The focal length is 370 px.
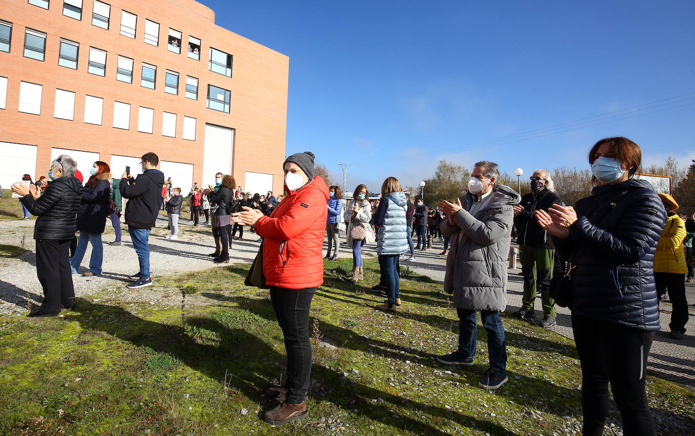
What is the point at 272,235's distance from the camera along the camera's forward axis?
2684 millimetres

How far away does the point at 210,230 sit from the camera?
1578 cm

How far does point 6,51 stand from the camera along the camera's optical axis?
23562 millimetres

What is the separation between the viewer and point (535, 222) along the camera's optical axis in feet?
17.6

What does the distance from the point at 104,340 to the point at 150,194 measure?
293cm

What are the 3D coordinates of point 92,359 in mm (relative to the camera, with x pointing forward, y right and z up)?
(3297, -2273, -1266)

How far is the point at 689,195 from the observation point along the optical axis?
31.5m

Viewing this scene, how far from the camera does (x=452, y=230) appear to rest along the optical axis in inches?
146

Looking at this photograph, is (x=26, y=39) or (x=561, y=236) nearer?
(x=561, y=236)

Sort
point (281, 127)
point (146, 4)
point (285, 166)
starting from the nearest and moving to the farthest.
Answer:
point (285, 166)
point (146, 4)
point (281, 127)

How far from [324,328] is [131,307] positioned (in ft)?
8.35

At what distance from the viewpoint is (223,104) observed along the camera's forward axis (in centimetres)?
3456

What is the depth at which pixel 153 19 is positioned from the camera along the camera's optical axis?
29.5m

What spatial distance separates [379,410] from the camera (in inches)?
114

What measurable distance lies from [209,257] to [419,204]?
902 centimetres

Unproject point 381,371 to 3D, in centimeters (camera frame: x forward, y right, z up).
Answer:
(356, 32, -148)

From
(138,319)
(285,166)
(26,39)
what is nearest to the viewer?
(285,166)

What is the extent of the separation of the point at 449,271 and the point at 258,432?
224 centimetres

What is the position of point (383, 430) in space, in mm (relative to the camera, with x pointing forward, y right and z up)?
(2656, 260, -1525)

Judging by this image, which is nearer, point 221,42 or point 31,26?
point 31,26

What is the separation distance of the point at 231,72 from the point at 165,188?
23541mm

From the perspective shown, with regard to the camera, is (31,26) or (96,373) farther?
(31,26)

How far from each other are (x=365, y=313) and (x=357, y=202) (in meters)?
3.17
